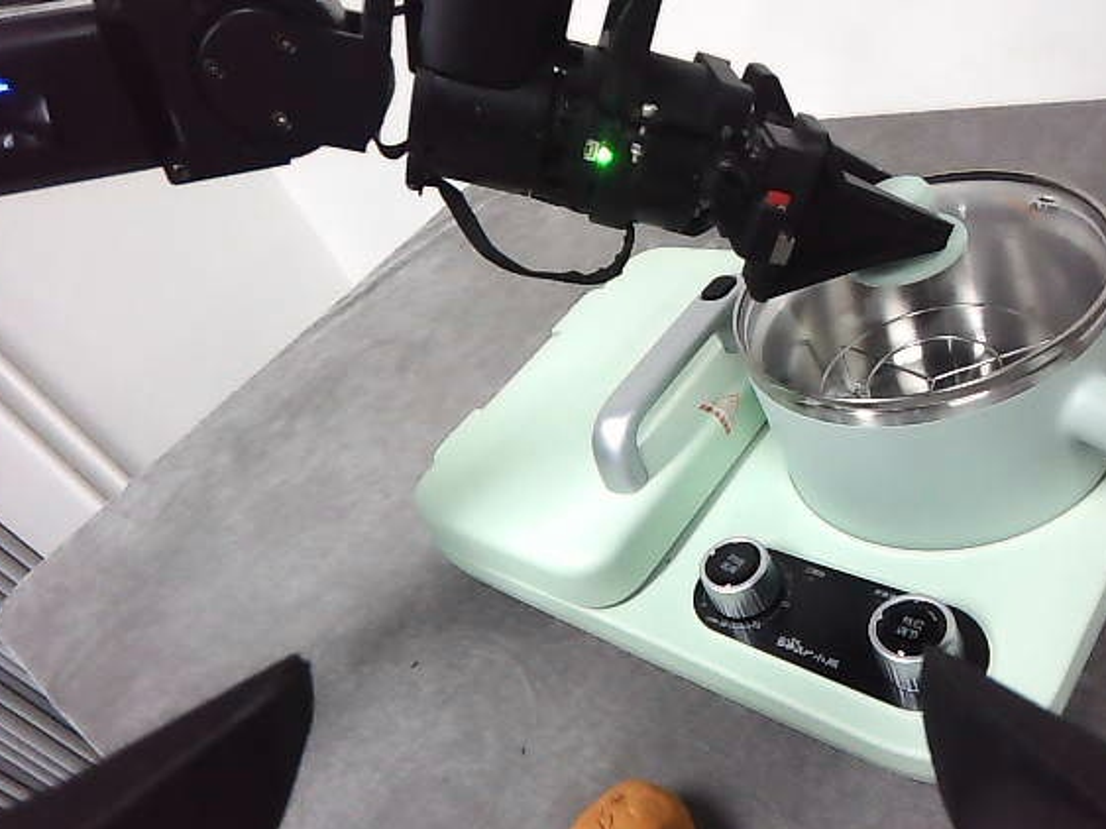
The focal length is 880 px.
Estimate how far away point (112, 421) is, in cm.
145.2
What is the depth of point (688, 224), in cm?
34.4
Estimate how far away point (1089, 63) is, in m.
0.674
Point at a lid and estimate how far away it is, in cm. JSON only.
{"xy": [920, 338], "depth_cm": 40.2}
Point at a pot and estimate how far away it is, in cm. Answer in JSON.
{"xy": [945, 401], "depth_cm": 33.2}
